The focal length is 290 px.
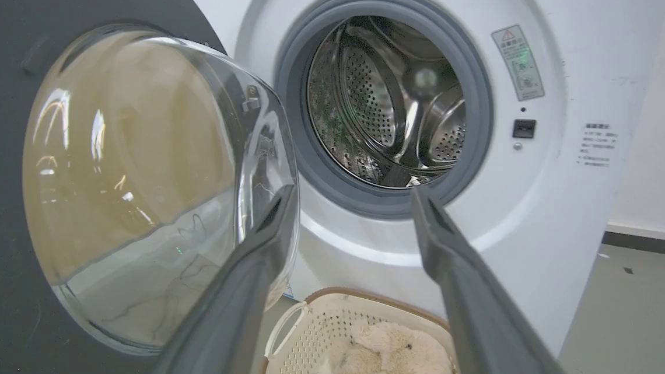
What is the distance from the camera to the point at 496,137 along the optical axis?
337 mm

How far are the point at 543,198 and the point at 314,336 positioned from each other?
477 mm

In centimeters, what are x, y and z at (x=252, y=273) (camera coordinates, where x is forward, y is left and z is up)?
(7.7, 2.1, -2.3)

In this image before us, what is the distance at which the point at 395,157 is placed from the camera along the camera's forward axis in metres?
0.832

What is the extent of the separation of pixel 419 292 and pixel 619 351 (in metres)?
0.440

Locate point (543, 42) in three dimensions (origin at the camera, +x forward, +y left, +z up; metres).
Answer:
(0.267, -0.214, 0.147)

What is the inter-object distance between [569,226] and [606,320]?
0.471m

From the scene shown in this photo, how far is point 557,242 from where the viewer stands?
1.106ft

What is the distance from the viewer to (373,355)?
1.573ft

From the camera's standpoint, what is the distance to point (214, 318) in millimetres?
64

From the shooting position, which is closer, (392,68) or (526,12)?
(526,12)

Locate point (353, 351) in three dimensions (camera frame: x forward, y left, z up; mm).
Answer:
(503, -38, -289)

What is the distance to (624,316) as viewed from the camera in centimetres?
56.7

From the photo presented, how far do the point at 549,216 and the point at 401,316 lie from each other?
310 mm

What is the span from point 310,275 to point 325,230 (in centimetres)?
13.9

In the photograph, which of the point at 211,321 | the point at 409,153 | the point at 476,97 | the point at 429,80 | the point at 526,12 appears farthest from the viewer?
the point at 409,153

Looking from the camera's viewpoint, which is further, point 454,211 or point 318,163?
point 318,163

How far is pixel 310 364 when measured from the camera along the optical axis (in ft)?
1.864

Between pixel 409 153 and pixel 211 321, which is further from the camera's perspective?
pixel 409 153

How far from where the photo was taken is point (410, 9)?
0.318 metres

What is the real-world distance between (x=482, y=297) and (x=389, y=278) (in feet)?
1.566

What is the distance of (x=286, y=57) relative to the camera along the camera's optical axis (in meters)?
0.435

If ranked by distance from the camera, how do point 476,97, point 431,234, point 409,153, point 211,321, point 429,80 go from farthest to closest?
point 409,153 → point 429,80 → point 476,97 → point 431,234 → point 211,321
